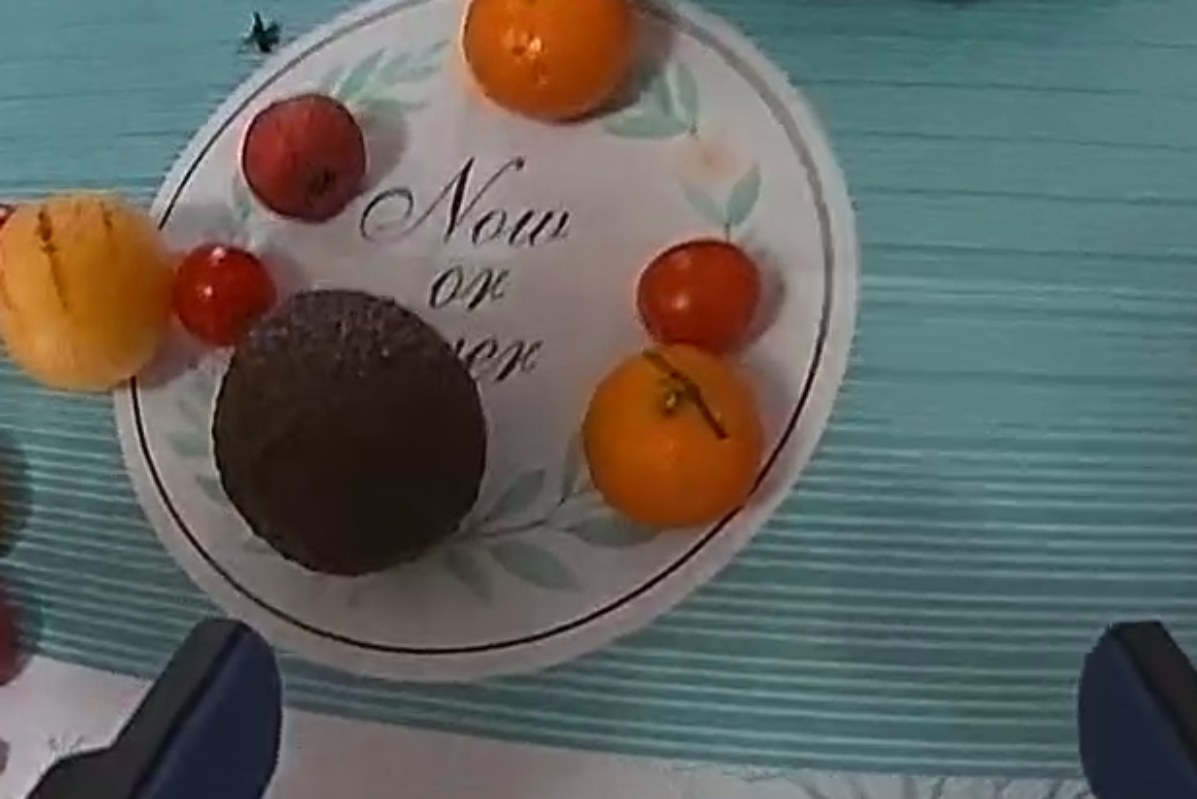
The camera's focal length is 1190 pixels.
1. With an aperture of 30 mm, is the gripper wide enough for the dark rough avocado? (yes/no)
no
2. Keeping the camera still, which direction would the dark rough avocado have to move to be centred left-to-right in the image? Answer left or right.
right
